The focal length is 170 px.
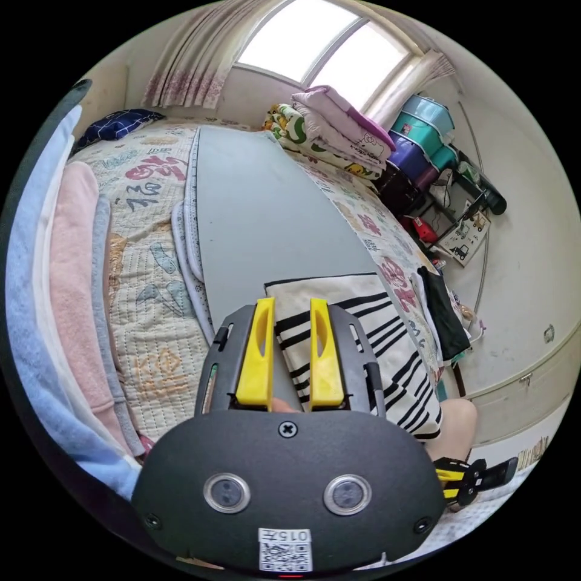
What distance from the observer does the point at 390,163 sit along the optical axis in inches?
50.88

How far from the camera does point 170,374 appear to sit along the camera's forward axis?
0.176m

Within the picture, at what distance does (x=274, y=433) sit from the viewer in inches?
1.73

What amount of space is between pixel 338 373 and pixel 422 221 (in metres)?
2.470

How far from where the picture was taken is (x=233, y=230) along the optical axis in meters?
0.316

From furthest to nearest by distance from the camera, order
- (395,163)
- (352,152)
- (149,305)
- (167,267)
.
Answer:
(395,163), (352,152), (167,267), (149,305)

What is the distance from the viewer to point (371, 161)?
1.064 metres

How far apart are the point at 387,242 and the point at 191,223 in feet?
2.694

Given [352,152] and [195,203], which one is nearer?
[195,203]

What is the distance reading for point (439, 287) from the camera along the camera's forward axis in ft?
2.001

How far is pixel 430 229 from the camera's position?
1.599 meters

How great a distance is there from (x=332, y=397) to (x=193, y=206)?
418mm

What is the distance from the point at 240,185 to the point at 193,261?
30.7cm

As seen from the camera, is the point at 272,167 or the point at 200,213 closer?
the point at 200,213

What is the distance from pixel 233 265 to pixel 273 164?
2.064 ft

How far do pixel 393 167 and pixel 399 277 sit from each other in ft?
5.210

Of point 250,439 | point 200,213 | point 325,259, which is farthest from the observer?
point 325,259

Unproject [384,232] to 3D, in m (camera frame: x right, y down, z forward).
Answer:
(0.508, -0.349, 0.811)

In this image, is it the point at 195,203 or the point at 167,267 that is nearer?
the point at 167,267

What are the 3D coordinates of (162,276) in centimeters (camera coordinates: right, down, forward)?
(-21.4, -3.3, 23.2)

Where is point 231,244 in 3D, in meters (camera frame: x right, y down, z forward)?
(-0.113, -0.097, 0.298)

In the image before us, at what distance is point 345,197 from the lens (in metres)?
0.795

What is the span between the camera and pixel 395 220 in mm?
1200
